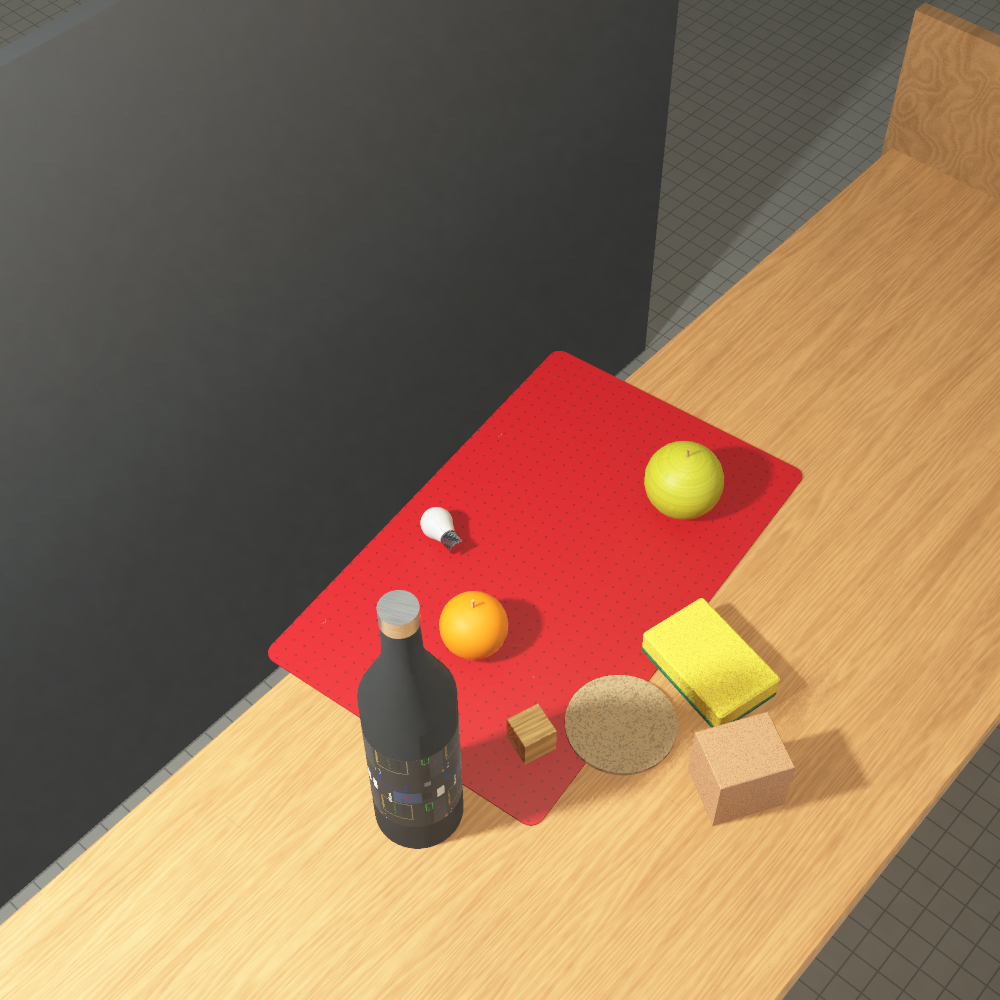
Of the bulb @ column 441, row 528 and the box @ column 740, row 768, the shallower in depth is the box.
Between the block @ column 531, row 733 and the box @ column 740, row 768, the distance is 0.18m.
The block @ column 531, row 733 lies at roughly 1.29m from the camera.
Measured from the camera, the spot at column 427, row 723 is 1.11m away.
